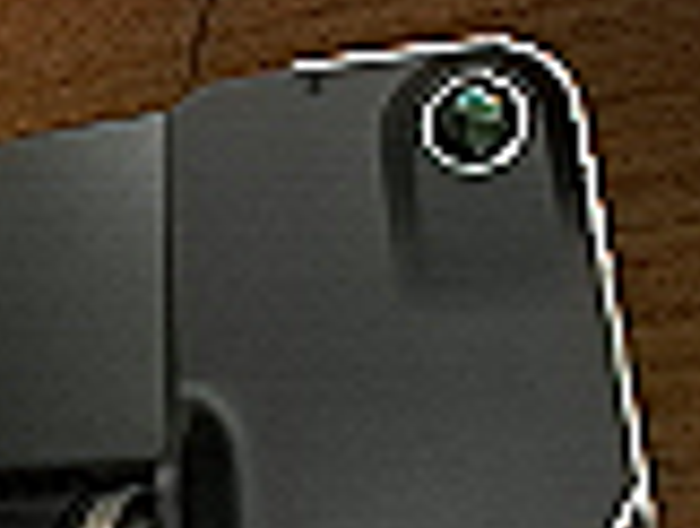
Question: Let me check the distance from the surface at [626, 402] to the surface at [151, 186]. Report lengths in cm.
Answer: About 29.2 centimetres apart.

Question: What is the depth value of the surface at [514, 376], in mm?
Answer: 414 millimetres.

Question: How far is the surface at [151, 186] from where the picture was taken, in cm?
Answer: 48.2 centimetres or so.

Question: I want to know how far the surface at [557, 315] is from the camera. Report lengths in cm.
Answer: It's 41.8 centimetres away.

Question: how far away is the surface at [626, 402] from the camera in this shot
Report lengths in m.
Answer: It's about 0.408 metres away.

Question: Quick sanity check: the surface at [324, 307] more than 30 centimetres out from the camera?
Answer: Yes

